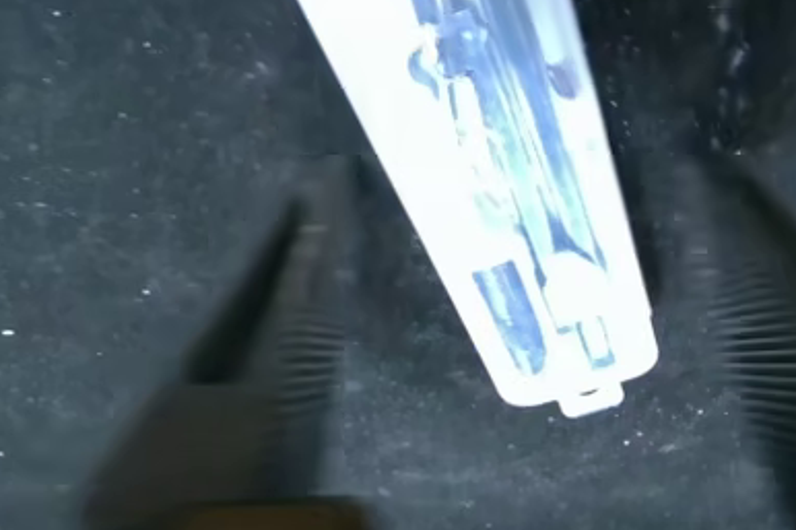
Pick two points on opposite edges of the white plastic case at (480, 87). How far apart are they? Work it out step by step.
Actual span ≈ 3.6 cm
Edge pixels: (369, 143), (577, 39)
Span in pixels = √((577 − 369)² + (143 − 39)²) = 233 px
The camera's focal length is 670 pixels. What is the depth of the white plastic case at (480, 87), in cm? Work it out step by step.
Depth = focal length × actual span ÷ span in pixels = 670 × 3.6 ÷ 233 = 10.4 cm
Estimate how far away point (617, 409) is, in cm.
17.4
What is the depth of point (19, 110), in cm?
10.7
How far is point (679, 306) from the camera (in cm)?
15.3
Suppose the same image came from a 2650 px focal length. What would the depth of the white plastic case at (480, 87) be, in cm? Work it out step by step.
Depth = focal length × actual span ÷ span in pixels = 2650 × 3.6 ÷ 233 = 40.9 cm
